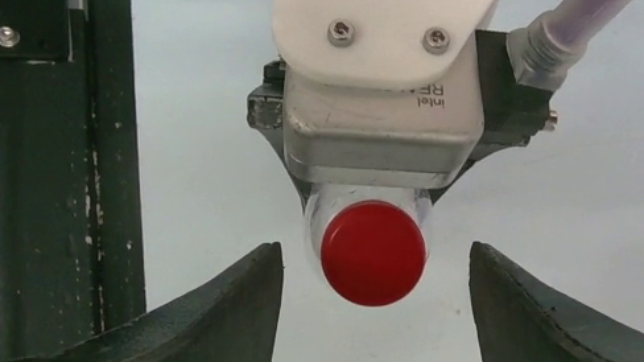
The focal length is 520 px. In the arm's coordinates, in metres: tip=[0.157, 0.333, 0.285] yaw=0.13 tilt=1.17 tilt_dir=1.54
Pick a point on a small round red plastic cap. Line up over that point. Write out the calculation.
Small round red plastic cap: pixel (374, 254)
Where the gripper would land: (373, 253)
Gap right in the picture ~ -0.001 m
Gap up in the picture ~ 0.000 m
Picture right, in the arm's axes = (cos(yaw), sin(yaw)) = (cos(0.13), sin(0.13)) = (0.992, 0.130)
Picture up, in the arm's axes = (-sin(yaw), cos(yaw)) = (-0.130, 0.992)
Move = gap right * picture right + gap up * picture up = -0.001 * (0.992, 0.130) + 0.000 * (-0.130, 0.992) = (-0.001, 0.000) m
Target = tip + move = (0.157, 0.333) + (-0.001, 0.000) = (0.156, 0.333) m
Length of the move = sqrt((-0.001)**2 + 0.000**2) = 0.001 m
Already lined up (within 0.02 m)? 0.001 < 0.02, so yes
